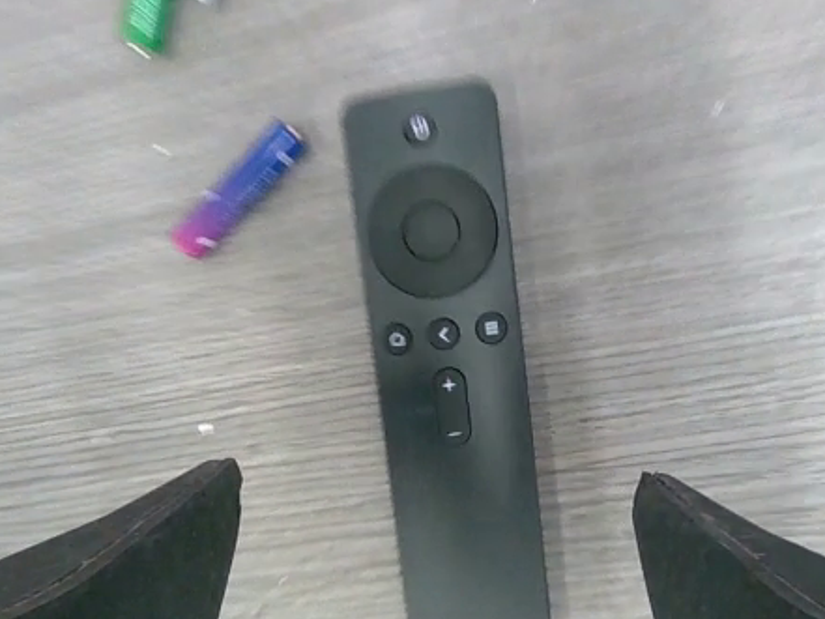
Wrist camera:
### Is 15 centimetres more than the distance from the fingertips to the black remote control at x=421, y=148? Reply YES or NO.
YES

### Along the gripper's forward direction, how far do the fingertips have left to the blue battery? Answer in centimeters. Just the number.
8.4

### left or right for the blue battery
left

